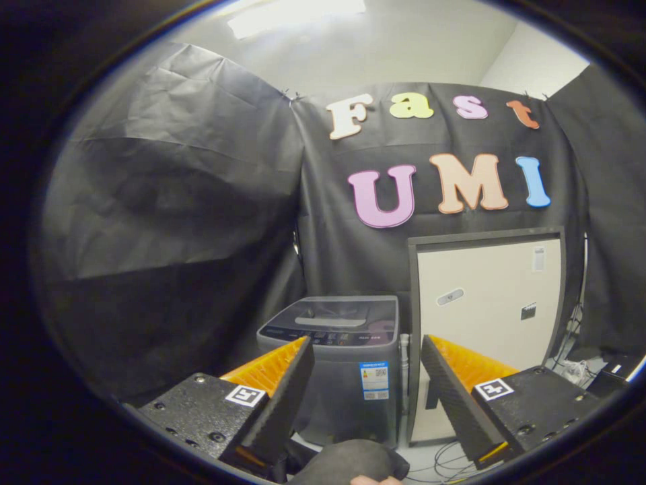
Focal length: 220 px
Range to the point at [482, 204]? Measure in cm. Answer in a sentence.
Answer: Its depth is about 49.9 cm.
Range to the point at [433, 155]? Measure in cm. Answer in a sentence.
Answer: Its depth is about 55.2 cm.
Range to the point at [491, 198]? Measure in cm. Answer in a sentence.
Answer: Its depth is about 48.6 cm.
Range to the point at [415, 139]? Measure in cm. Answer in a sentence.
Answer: Its depth is about 57.3 cm.
